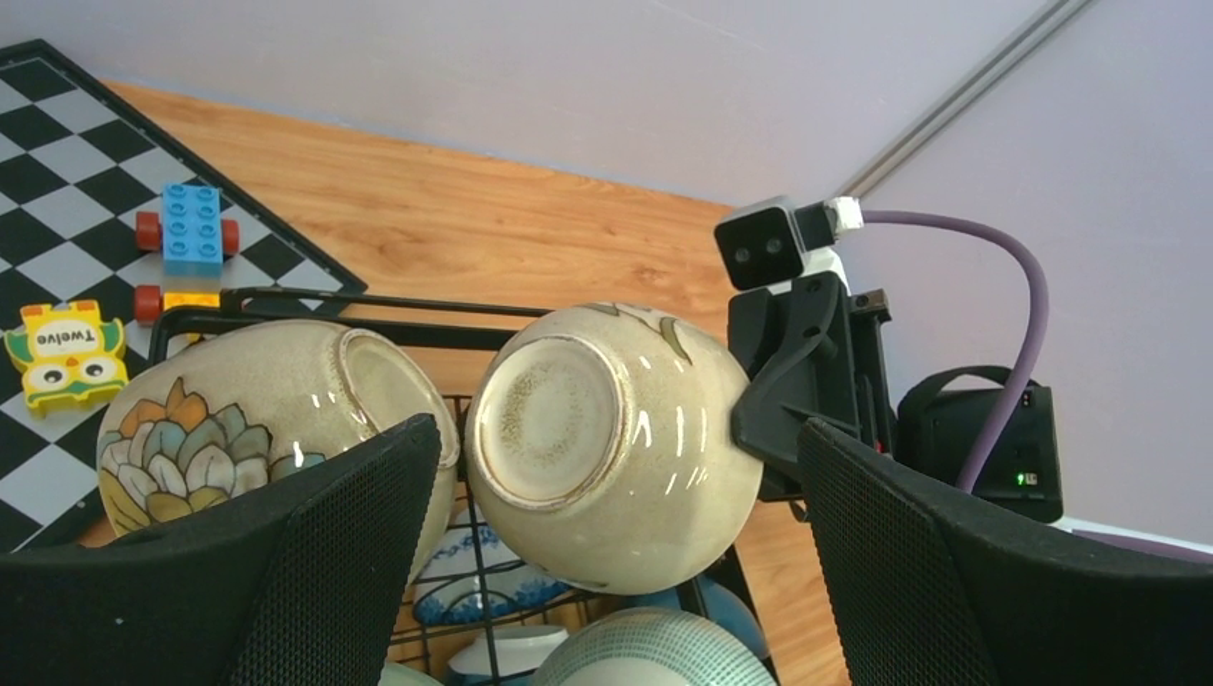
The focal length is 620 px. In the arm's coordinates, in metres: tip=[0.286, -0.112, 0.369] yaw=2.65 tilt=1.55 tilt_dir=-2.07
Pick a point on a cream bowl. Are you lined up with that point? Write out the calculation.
Cream bowl: at (612, 475)
Going straight down, the gripper lands at: (350, 672)
Gap right in the picture ≈ 0.022 m
Gap up in the picture ≈ 0.010 m
Picture right, in the arm's axes = (cos(yaw), sin(yaw)) = (cos(2.65), sin(2.65)) = (-0.882, 0.472)
Picture up, in the arm's axes = (-sin(yaw), cos(yaw)) = (-0.472, -0.882)
Move = gap right × picture right + gap up × picture up = 0.022 × (-0.882, 0.472) + 0.010 × (-0.472, -0.882) = (-0.024, 0.002) m
Target = tip + move = (0.286, -0.112) + (-0.024, 0.002) = (0.262, -0.110) m
Distance to move = √((-0.024)² + 0.002²) = 0.024 m
Lined up (within 0.02 m)? 0.024 ≥ 0.02, so no
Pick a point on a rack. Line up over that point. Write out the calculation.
Rack: at (422, 643)
Going straight down, the gripper lands at: (350, 672)
Gap right in the picture ≈ 0.043 m
Gap up in the picture ≈ 0.024 m
Picture right, in the arm's axes = (cos(yaw), sin(yaw)) = (cos(2.65), sin(2.65)) = (-0.882, 0.472)
Picture up, in the arm's axes = (-sin(yaw), cos(yaw)) = (-0.472, -0.882)
Move = gap right × picture right + gap up × picture up = 0.043 × (-0.882, 0.472) + 0.024 × (-0.472, -0.882) = (-0.049, -0.001) m
Target = tip + move = (0.286, -0.112) + (-0.049, -0.001) = (0.237, -0.113) m
Distance to move = √((-0.049)² + (-0.001)²) = 0.049 m
Lined up to begin with (within 0.02 m)? 0.049 ≥ 0.02, so no
